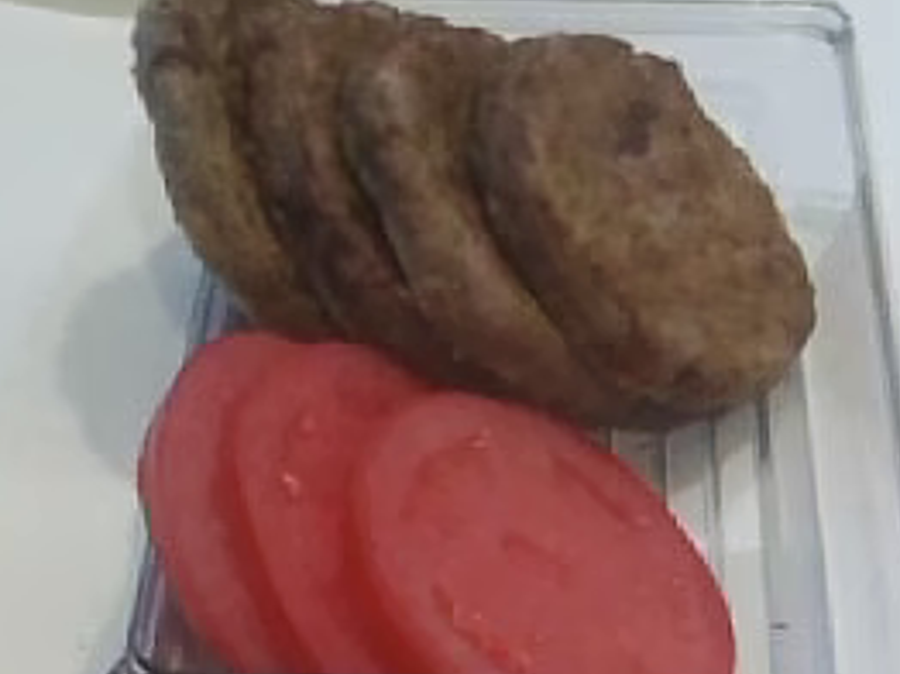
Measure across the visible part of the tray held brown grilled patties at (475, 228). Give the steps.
True size: about 7.9 cm
Endpoints: (400, 37), (548, 411)
Apparent size = sqrt((548 - 400)^2 + (411 - 37)^2) = 402 px
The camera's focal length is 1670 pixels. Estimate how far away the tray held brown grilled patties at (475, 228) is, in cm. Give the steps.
Depth = focal length * true size / apparent size = 1670 * 7.9 / 402 = 32.8 cm
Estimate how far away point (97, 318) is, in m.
0.38
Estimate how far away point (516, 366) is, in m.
0.32
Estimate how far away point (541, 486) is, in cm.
31.8
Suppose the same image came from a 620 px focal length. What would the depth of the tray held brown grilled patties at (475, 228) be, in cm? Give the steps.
Depth = focal length * true size / apparent size = 620 * 7.9 / 402 = 12.2 cm
